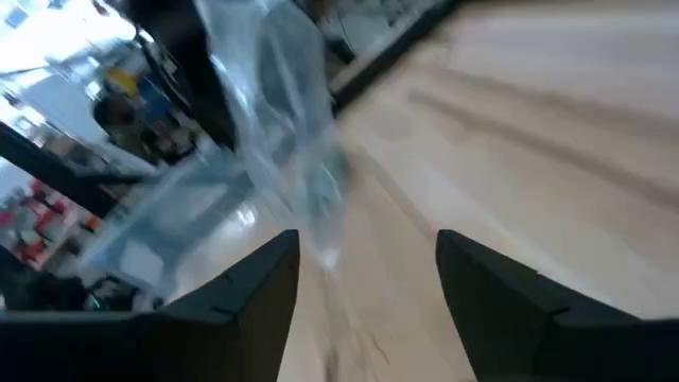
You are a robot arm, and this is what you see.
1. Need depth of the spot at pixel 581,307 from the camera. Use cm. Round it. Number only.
6
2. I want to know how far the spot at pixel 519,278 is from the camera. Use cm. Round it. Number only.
7
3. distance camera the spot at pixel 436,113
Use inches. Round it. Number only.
17
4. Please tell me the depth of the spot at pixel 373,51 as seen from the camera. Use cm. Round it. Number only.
71
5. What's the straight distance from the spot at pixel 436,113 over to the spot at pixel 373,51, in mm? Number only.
348
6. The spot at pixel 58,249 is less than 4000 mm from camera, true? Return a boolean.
true
